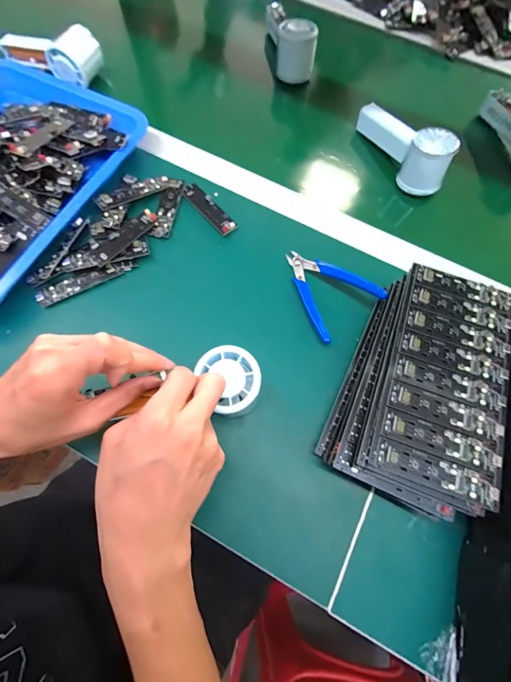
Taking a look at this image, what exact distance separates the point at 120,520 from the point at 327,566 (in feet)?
0.60

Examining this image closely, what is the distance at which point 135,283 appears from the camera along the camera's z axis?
1.261 ft

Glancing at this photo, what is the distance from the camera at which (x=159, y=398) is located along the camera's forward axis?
0.725 ft

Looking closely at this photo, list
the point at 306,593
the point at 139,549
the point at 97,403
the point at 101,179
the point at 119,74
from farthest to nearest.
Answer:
1. the point at 119,74
2. the point at 101,179
3. the point at 306,593
4. the point at 97,403
5. the point at 139,549

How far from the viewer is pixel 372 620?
276mm

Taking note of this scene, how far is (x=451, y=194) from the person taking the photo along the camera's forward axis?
60.2cm

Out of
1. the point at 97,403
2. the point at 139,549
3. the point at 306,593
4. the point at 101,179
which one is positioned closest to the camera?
the point at 139,549

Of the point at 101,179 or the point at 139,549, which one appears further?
the point at 101,179

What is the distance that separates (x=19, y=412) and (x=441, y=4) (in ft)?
2.79

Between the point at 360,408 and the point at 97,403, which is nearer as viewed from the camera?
the point at 97,403

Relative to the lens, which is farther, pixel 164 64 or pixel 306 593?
pixel 164 64

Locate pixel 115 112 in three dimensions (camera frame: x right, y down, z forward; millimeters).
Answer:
(-183, -298, 431)

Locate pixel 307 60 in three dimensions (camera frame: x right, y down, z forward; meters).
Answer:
(0.078, -0.417, 0.490)

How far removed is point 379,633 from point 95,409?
293 millimetres

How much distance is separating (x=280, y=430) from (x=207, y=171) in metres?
0.37

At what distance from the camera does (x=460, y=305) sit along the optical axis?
0.31 m

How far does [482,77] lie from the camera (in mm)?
608

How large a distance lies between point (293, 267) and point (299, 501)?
0.25 m

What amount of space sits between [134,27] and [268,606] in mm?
1602

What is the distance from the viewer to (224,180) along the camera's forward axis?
1.531ft

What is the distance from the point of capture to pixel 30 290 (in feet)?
1.18

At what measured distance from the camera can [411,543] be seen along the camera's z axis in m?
0.30

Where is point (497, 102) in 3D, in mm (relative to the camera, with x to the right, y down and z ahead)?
(347, -341, 472)
